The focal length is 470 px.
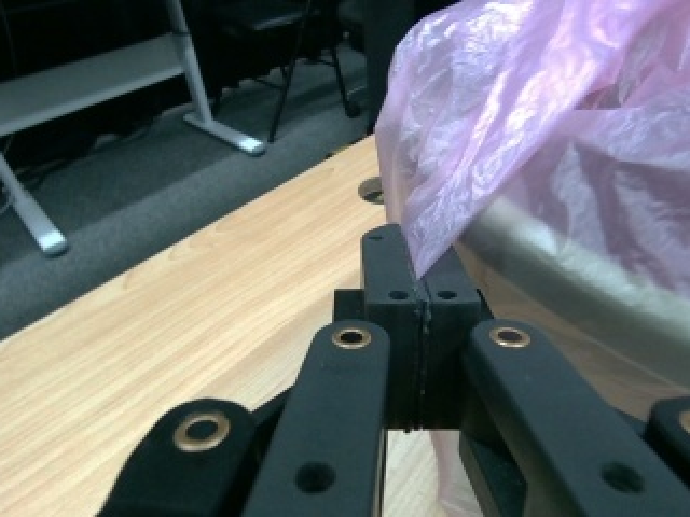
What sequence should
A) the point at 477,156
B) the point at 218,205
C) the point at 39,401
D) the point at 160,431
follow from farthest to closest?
the point at 218,205 → the point at 39,401 → the point at 477,156 → the point at 160,431

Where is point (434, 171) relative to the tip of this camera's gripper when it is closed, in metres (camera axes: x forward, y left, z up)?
(0.009, -0.009, 0.031)

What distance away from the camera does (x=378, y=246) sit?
109 millimetres

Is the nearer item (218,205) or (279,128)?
(218,205)

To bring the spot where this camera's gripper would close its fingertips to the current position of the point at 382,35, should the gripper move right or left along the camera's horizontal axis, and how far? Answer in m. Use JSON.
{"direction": "right", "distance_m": 0.102}

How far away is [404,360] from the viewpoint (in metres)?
0.086

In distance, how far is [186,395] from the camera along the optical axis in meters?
0.292

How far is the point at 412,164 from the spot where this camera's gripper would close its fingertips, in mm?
38

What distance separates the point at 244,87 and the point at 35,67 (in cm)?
94.8

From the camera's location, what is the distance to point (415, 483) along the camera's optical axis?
240 millimetres

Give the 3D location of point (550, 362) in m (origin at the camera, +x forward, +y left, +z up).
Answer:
(0.068, -0.031, -0.016)

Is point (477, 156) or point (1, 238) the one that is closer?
point (477, 156)

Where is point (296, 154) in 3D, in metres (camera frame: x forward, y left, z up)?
(1.871, 0.190, 0.415)

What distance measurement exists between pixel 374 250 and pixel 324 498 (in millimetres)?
64

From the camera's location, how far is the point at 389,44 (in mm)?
1427

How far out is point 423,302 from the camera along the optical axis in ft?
0.283

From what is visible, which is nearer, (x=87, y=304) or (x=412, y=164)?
(x=412, y=164)

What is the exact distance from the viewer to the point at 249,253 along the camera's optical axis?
1.288 feet

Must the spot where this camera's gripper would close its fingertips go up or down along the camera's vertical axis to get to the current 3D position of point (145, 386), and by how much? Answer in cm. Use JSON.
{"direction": "down", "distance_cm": 7.3}

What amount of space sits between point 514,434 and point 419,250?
0.051m

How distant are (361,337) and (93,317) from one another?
33.1 centimetres

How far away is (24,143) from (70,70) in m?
0.358

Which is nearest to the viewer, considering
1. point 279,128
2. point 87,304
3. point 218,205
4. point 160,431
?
point 160,431

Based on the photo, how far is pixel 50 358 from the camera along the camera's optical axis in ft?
1.058

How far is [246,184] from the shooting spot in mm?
1719

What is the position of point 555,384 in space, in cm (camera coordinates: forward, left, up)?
(6.3, -2.9, -1.7)

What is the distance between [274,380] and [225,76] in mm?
2163
